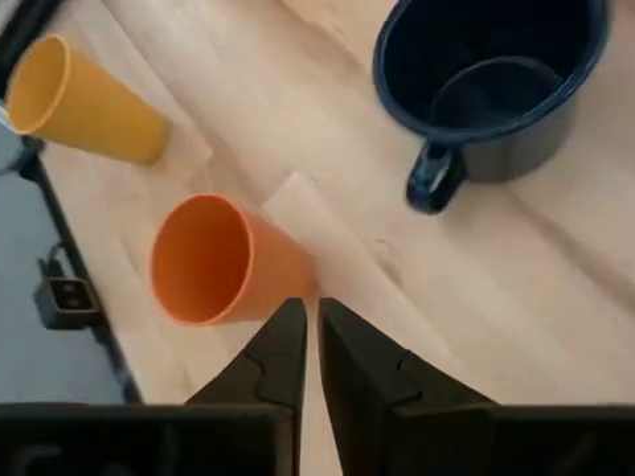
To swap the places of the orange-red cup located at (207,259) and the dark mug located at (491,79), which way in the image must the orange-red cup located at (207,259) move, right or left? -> right
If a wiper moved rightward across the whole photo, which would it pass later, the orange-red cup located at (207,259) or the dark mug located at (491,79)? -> the dark mug
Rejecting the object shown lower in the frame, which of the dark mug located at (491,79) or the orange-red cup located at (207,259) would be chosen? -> the dark mug
